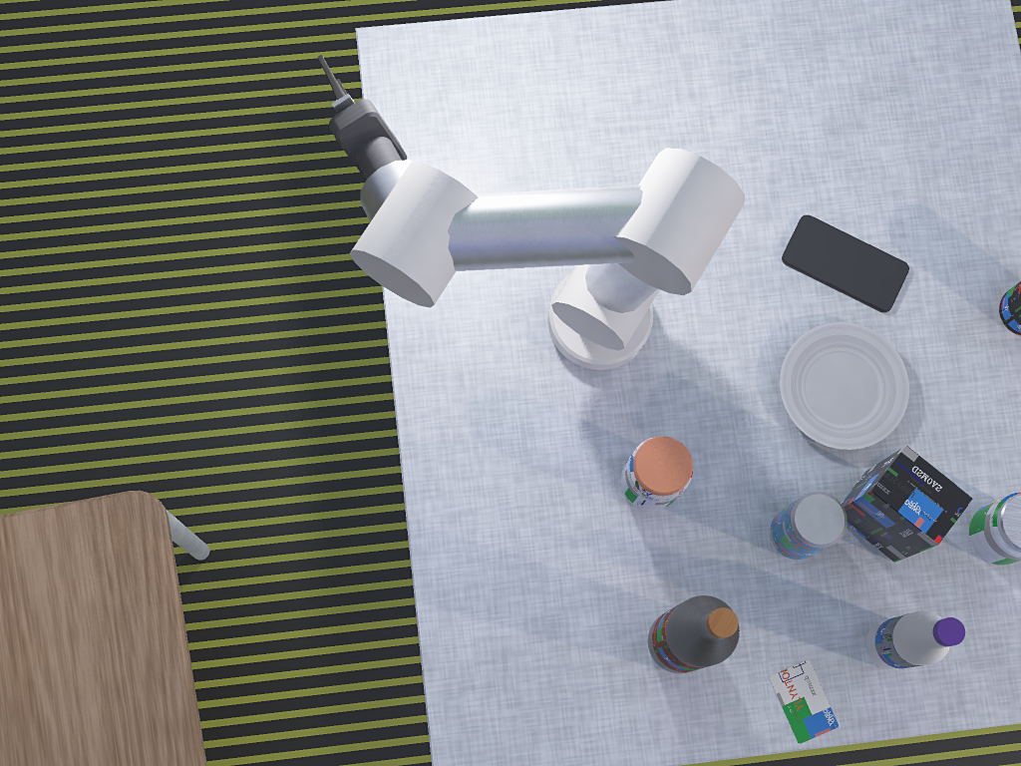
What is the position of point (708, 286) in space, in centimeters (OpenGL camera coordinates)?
(25.1, 12.2, -197.9)

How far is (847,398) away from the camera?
76.76 inches

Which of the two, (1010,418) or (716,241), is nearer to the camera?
(716,241)

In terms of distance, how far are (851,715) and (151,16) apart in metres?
1.679

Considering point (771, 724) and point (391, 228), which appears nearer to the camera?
point (391, 228)

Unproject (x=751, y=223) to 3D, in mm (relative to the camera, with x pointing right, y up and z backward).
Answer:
(309, 204, -2000)

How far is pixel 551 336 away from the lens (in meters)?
1.946

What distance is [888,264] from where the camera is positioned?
78.25 inches

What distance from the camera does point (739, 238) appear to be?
199.5cm

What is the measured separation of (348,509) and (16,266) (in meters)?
0.687

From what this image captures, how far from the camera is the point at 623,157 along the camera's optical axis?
2.013m

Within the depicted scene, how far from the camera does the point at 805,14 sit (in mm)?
2070

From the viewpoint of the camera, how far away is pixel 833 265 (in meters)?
1.984

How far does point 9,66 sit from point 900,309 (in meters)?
1.580

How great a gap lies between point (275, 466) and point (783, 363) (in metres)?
0.946

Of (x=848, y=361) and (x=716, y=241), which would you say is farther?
(x=848, y=361)

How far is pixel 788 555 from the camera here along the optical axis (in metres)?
1.885
